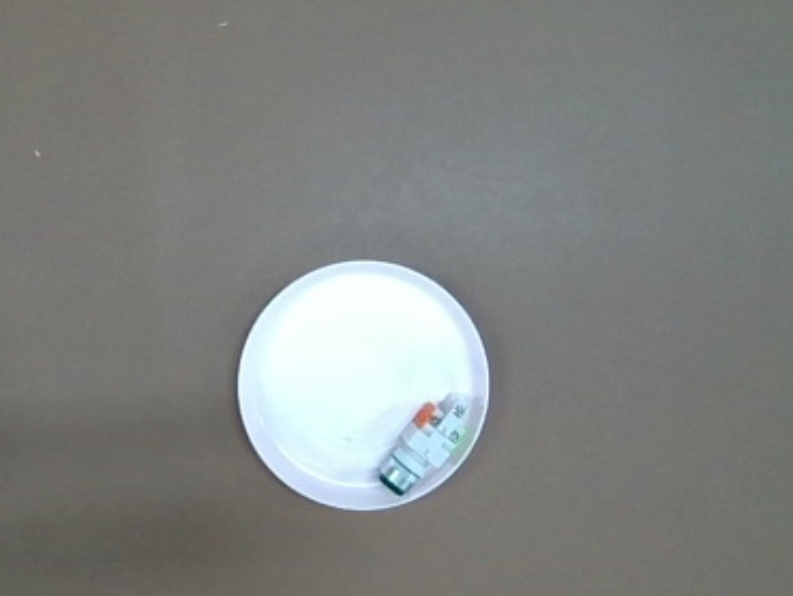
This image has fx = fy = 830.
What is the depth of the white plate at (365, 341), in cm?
61.3
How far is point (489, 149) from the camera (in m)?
0.609
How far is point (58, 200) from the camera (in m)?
0.621
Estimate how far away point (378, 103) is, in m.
0.608
